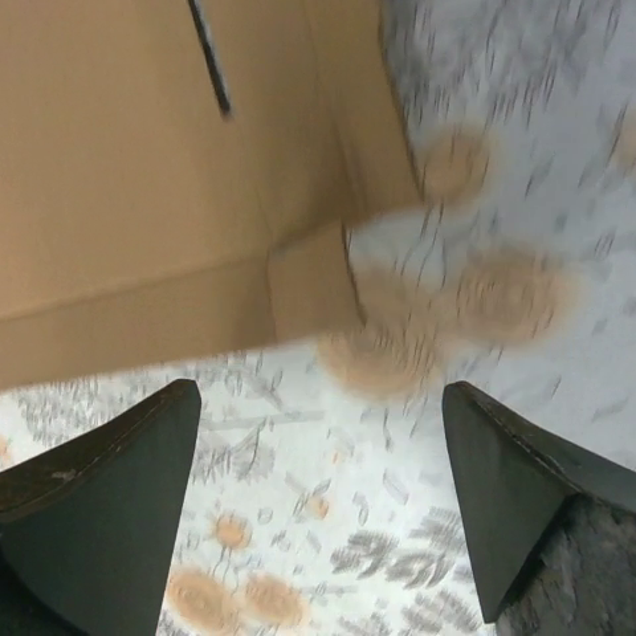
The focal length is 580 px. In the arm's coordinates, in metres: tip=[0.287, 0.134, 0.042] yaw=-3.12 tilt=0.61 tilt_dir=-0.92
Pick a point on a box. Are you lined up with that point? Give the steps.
Box: at (66, 186)
Where the gripper would land if lowered vertically: (367, 339)
Gap right in the picture ~ -0.107 m
Gap up in the picture ~ 0.043 m
Picture right, in the arm's axes = (cos(yaw), sin(yaw)) = (cos(-3.12), sin(-3.12)) = (-1.000, -0.022)
Picture up, in the arm's axes = (-sin(yaw), cos(yaw)) = (0.022, -1.000)
Move = gap right * picture right + gap up * picture up = -0.107 * (-1.000, -0.022) + 0.043 * (0.022, -1.000) = (0.108, -0.041) m
Goal = tip + move = (0.287, 0.134) + (0.108, -0.041) = (0.395, 0.093) m
Length of the move = sqrt(0.108**2 + (-0.041)**2) = 0.116 m
Lined up (within 0.02 m)? 0.116 >= 0.02, so no
